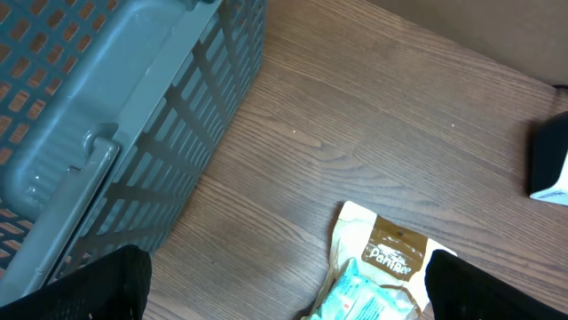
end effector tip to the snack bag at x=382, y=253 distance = 29.3 cm
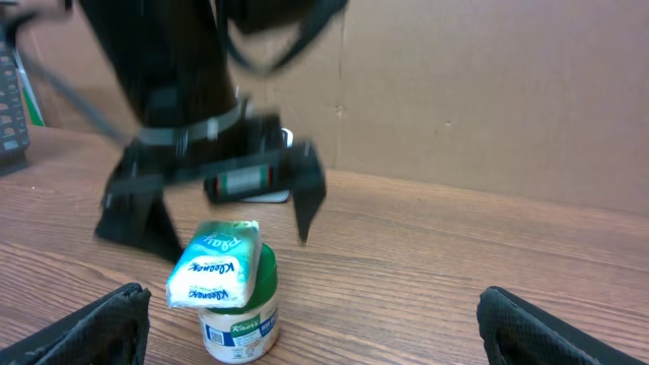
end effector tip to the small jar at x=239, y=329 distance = 18.4 cm
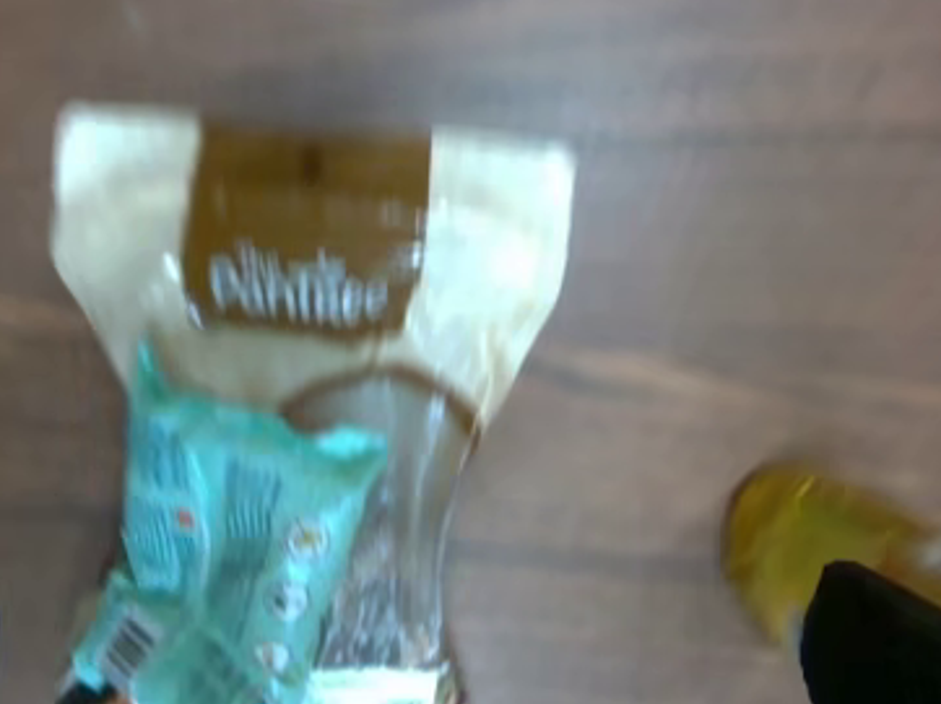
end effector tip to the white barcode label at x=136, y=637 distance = 19.5 cm
